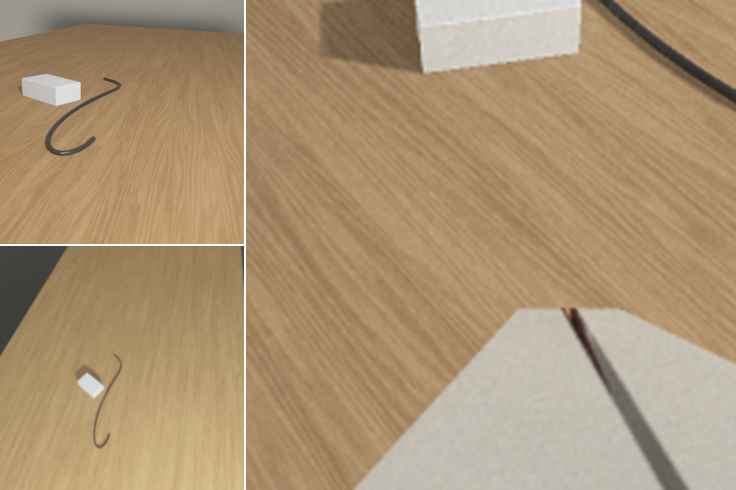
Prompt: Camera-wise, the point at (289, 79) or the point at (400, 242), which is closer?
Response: The point at (400, 242).

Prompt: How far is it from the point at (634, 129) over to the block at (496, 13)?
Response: 7.6cm.

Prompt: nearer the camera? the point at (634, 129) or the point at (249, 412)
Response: The point at (249, 412).

